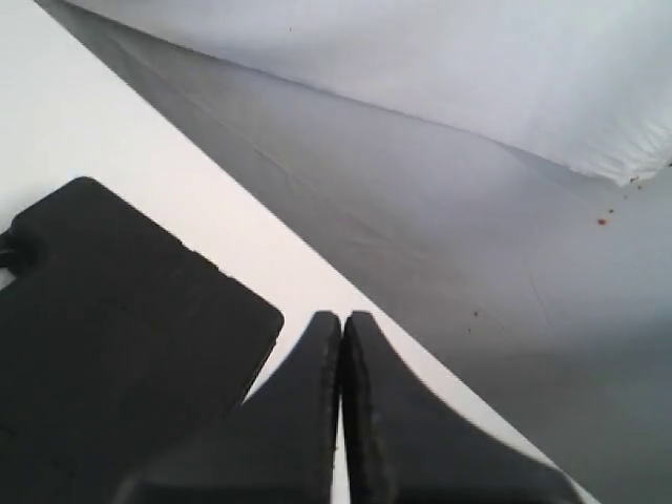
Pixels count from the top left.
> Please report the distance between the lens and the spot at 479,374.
96.9 cm
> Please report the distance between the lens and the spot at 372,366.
8.9 cm
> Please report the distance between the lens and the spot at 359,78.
81.3 cm
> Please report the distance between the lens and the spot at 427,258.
90.7 cm
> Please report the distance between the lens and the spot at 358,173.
89.0 cm
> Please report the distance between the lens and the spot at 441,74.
75.8 cm
